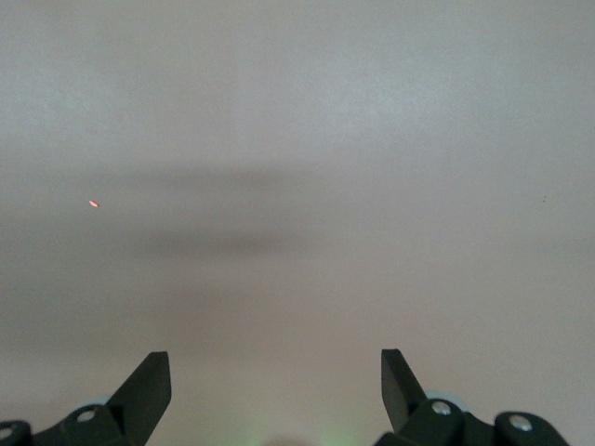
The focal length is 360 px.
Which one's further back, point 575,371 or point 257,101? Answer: Farther: point 575,371
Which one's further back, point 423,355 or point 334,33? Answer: Farther: point 423,355
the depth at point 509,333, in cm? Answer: Maybe 59.4 cm.
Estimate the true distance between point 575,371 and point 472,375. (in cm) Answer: My estimate is 17.0 cm.
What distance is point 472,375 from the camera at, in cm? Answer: Approximately 61.5 cm.
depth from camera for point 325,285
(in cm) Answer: I'd say 58.6 cm.
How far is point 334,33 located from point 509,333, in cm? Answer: Straight line: 54.6 cm.
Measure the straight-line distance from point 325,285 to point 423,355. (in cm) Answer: About 21.0 cm.
